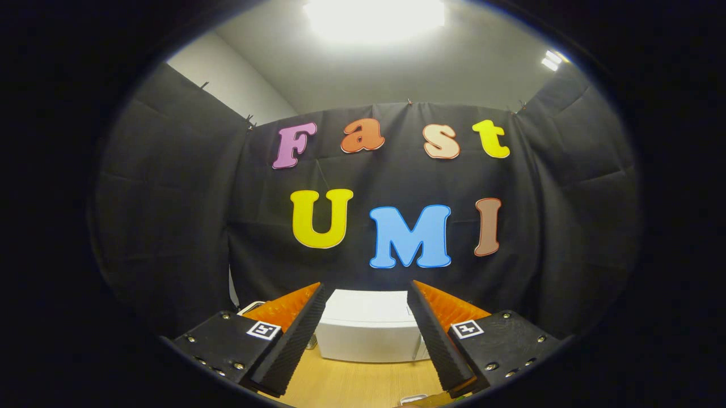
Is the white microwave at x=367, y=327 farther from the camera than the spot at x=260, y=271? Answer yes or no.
No.
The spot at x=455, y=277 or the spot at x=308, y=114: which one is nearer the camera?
spot at x=455, y=277
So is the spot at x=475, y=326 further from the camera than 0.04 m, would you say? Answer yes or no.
Yes.
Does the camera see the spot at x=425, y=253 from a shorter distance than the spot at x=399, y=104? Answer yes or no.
Yes.
